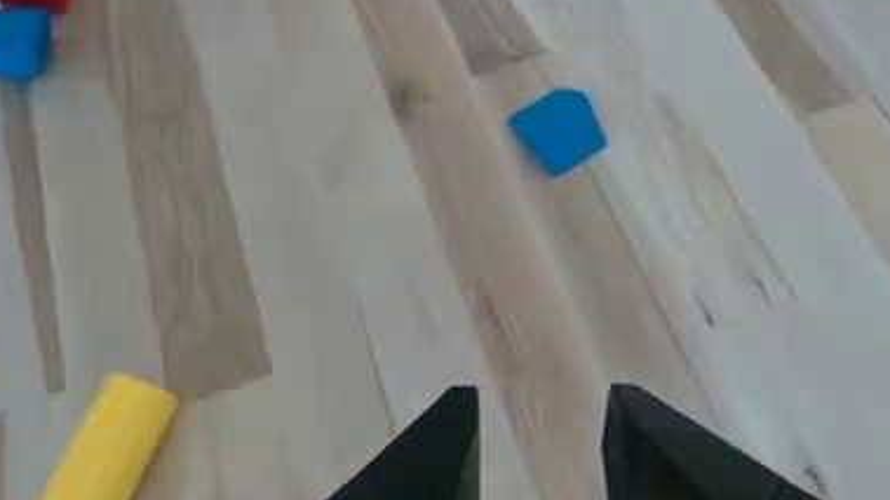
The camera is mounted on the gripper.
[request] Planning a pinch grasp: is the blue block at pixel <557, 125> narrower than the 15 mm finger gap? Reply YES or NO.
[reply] NO.
